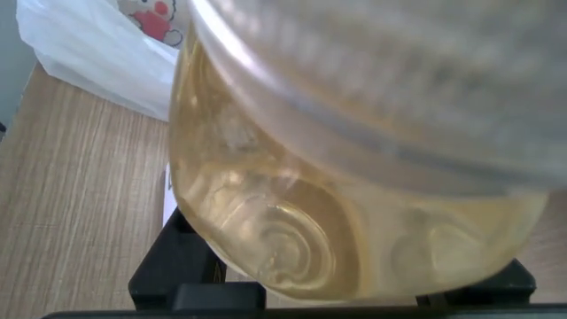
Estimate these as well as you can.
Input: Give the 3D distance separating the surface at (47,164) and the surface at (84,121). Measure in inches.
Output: Around 2.0 in.
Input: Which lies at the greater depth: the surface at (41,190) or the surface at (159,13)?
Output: The surface at (159,13).
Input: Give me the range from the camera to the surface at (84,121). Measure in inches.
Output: Around 10.3 in.
